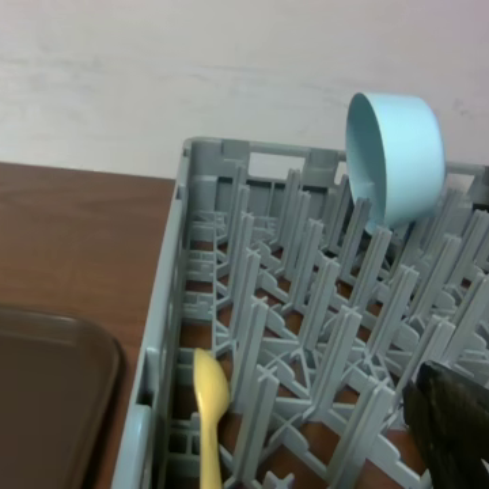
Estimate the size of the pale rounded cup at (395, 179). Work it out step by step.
Actual span ≈ 9.7 cm
Opposite edges: (395, 95), (395, 226)
Span in the image = 226 - 95 = 131 px
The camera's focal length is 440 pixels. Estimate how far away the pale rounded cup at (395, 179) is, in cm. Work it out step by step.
Depth = focal length * actual span / span in the image = 440 * 9.7 / 131 = 32.6 cm
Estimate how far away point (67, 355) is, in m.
0.321
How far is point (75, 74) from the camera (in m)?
0.550
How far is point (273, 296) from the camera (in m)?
0.390
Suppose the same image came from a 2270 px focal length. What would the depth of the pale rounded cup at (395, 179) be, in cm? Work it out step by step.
Depth = focal length * actual span / span in the image = 2270 * 9.7 / 131 = 168.1 cm
